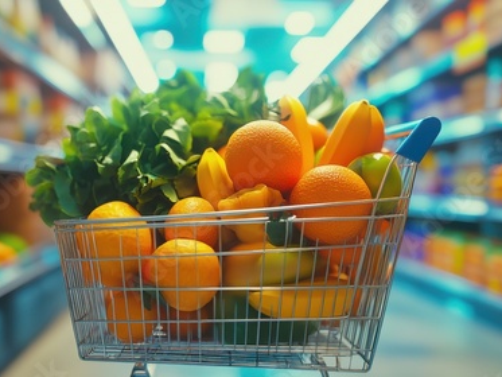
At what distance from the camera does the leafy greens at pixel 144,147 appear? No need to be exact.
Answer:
Approximately 32 inches
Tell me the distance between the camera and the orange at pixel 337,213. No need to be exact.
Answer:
Approximately 28 inches
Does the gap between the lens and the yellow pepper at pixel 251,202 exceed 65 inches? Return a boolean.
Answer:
False
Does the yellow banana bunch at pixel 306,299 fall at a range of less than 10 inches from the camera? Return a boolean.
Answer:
False
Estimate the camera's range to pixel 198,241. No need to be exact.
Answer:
Approximately 29 inches
